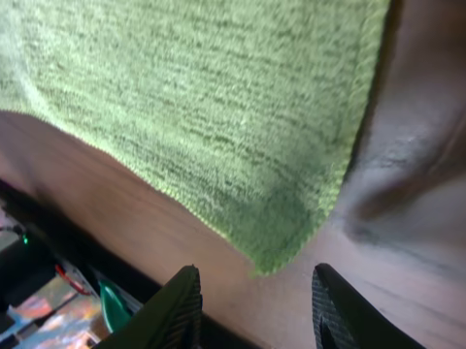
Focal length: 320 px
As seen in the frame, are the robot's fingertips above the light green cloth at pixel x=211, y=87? No.
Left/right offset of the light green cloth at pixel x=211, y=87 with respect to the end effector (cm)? Best guess: 1.2 centimeters left.
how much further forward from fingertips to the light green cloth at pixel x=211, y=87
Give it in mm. Roughly 26 millimeters.
